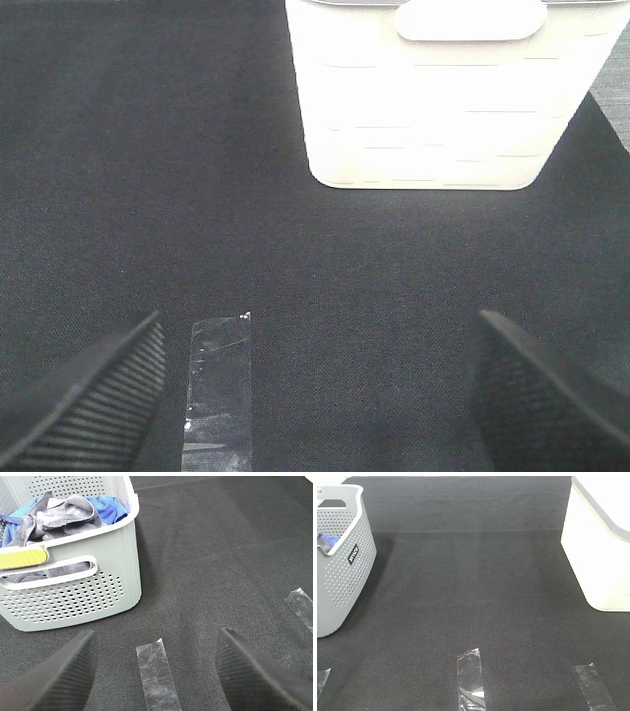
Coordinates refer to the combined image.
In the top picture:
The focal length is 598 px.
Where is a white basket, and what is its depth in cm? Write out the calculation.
Pixel: (428, 109)
Endpoints: (298, 95), (585, 95)
Size in the image = 585 - 298 = 287 px
Actual size ≈ 15.2 cm
Depth = focal length · actual size / size in the image = 598 · 15.2 / 287 = 31.7 cm
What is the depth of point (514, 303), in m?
0.349
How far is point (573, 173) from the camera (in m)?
0.414
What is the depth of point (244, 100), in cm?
47.6
